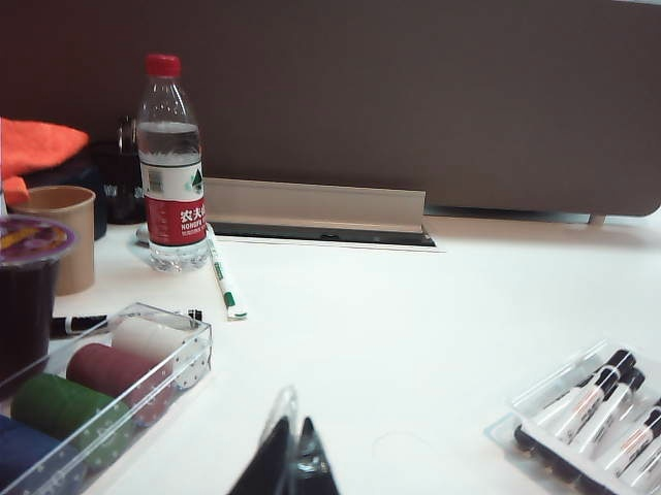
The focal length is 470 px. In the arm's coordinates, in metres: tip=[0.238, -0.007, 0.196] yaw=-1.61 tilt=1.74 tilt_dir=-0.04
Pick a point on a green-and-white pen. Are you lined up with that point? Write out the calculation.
Green-and-white pen: pixel (224, 279)
Spot straight below the gripper: below the image
Error right in the image ≈ -0.111 m
Error up in the image ≈ 0.393 m
Image right, in the arm's axes = (cos(yaw), sin(yaw)) = (cos(-1.61), sin(-1.61)) = (-0.039, -0.999)
Image up, in the arm's axes = (-sin(yaw), cos(yaw)) = (0.999, -0.039)
Move = error right * image right + error up * image up = -0.111 * (-0.039, -0.999) + 0.393 * (0.999, -0.039) = (0.397, 0.096) m
Target = tip + move = (0.238, -0.007) + (0.397, 0.096) = (0.635, 0.089) m
Distance to move = sqrt(0.397^2 + 0.096^2) = 0.408 m
Lined up (within 0.02 m)? 0.408 >= 0.02, so no
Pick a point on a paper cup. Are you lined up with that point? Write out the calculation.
Paper cup: pixel (62, 232)
Spot straight below the gripper: below the image
Error right in the image ≈ -0.183 m
Error up in the image ≈ 0.238 m
Image right, in the arm's axes = (cos(yaw), sin(yaw)) = (cos(-1.61), sin(-1.61)) = (-0.039, -0.999)
Image up, in the arm's axes = (-sin(yaw), cos(yaw)) = (0.999, -0.039)
Move = error right * image right + error up * image up = -0.183 * (-0.039, -0.999) + 0.238 * (0.999, -0.039) = (0.245, 0.174) m
Target = tip + move = (0.238, -0.007) + (0.245, 0.174) = (0.483, 0.167) m
Distance to move = sqrt(0.245^2 + 0.174^2) = 0.301 m
Lined up (within 0.02 m)? 0.301 >= 0.02, so no
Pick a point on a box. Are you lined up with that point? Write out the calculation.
Box: pixel (537, 392)
Spot straight below the gripper: below the image
Error right in the image ≈ 0.171 m
Error up in the image ≈ 0.237 m
Image right, in the arm's axes = (cos(yaw), sin(yaw)) = (cos(-1.61), sin(-1.61)) = (-0.039, -0.999)
Image up, in the arm's axes = (-sin(yaw), cos(yaw)) = (0.999, -0.039)
Move = error right * image right + error up * image up = 0.171 * (-0.039, -0.999) + 0.237 * (0.999, -0.039) = (0.230, -0.180) m
Target = tip + move = (0.238, -0.007) + (0.230, -0.180) = (0.468, -0.187) m
Distance to move = sqrt(0.230^2 + (-0.180)^2) = 0.292 m
Lined up (within 0.02 m)? 0.292 >= 0.02, so no
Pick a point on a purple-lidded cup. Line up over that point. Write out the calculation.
Purple-lidded cup: pixel (26, 299)
Spot straight below the gripper: below the image
Error right in the image ≈ -0.191 m
Error up in the image ≈ 0.199 m
Image right, in the arm's axes = (cos(yaw), sin(yaw)) = (cos(-1.61), sin(-1.61)) = (-0.039, -0.999)
Image up, in the arm's axes = (-sin(yaw), cos(yaw)) = (0.999, -0.039)
Move = error right * image right + error up * image up = -0.191 * (-0.039, -0.999) + 0.199 * (0.999, -0.039) = (0.206, 0.183) m
Target = tip + move = (0.238, -0.007) + (0.206, 0.183) = (0.444, 0.176) m
Distance to move = sqrt(0.206^2 + 0.183^2) = 0.276 m
Lined up before moving (within 0.02 m)? 0.276 >= 0.02, so no
